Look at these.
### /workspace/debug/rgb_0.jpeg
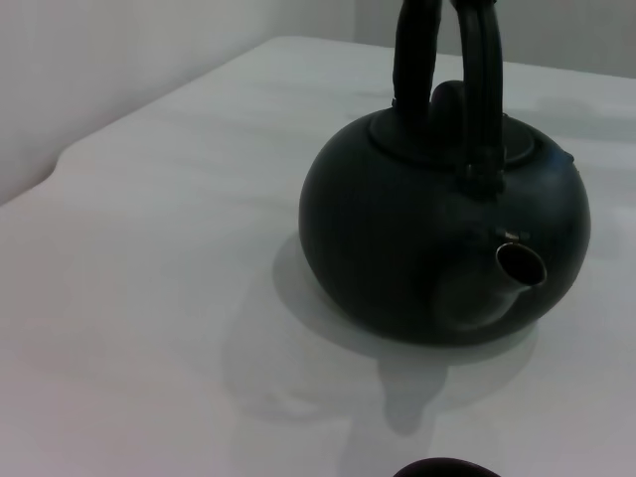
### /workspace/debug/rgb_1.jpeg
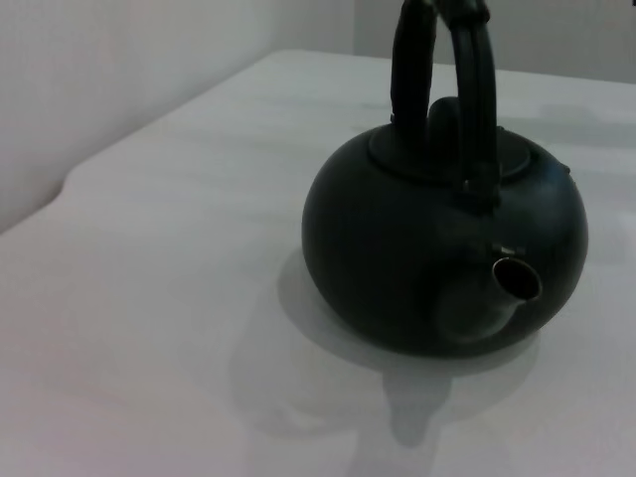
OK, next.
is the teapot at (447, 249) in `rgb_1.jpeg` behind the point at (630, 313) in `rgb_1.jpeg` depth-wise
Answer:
no
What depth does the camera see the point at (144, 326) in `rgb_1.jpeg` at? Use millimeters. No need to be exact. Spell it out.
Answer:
three hundred twelve millimetres
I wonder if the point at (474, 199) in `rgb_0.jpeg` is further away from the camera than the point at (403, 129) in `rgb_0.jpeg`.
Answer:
no
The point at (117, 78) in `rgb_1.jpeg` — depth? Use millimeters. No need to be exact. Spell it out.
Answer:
five hundred seven millimetres
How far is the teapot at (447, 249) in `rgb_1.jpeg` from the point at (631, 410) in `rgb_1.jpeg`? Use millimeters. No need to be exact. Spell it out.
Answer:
one hundred eleven millimetres
